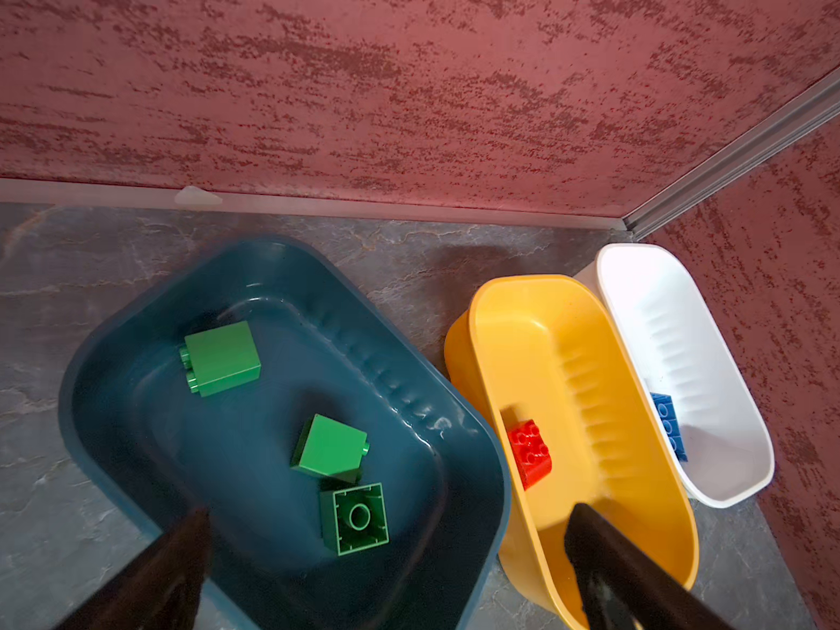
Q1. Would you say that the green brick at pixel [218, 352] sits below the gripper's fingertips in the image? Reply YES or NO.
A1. NO

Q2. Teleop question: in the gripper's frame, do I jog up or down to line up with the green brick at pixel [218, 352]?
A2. down

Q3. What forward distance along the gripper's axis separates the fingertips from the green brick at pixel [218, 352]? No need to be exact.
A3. about 14 cm

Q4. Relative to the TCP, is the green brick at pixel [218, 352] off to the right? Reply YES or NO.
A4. NO

